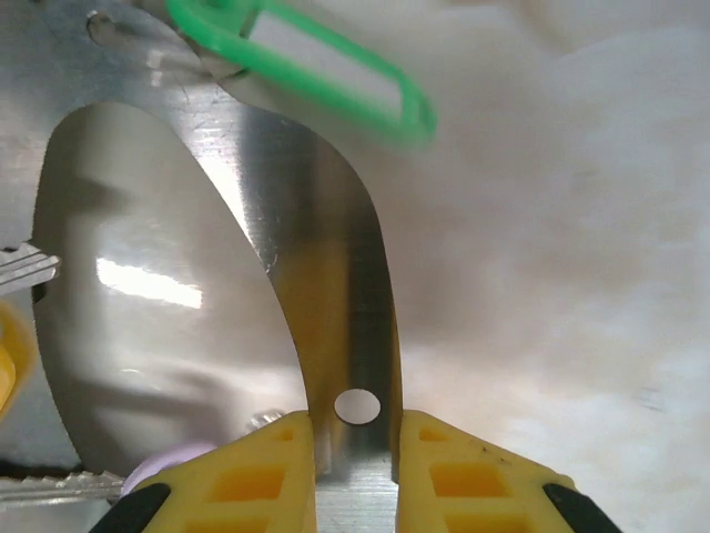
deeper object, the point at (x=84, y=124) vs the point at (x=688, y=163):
The point at (x=688, y=163).
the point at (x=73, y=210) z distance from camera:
0.088 m.
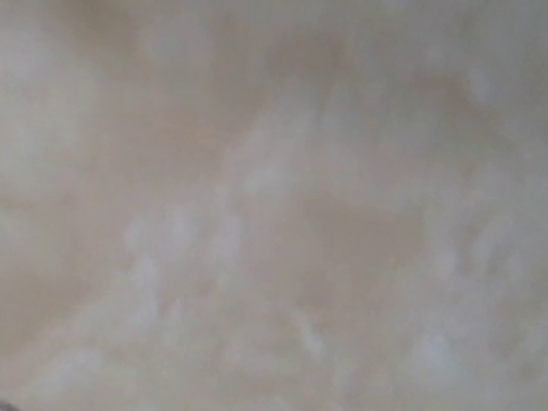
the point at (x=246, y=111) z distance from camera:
0.275 m.
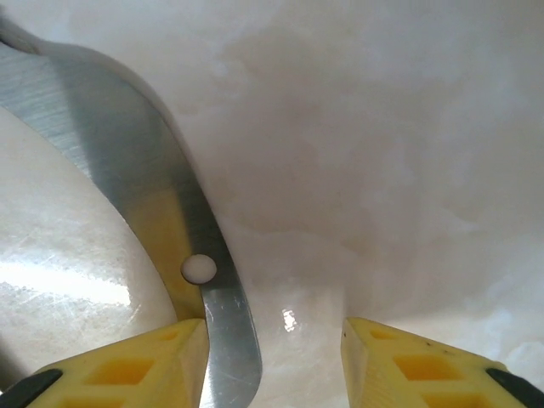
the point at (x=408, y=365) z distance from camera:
0.072 m.
